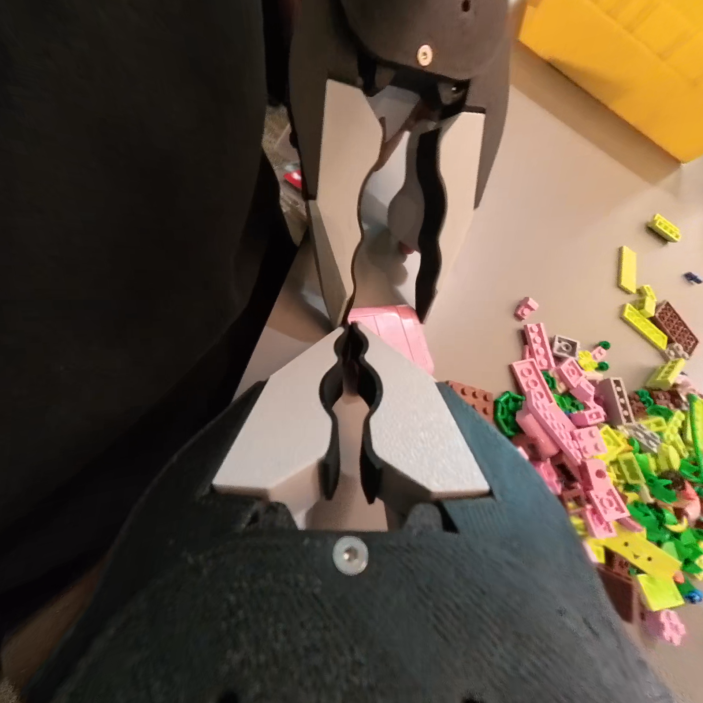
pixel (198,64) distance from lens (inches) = 3.5
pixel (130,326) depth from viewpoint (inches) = 3.7
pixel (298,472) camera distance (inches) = 2.6
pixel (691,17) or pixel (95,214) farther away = pixel (691,17)
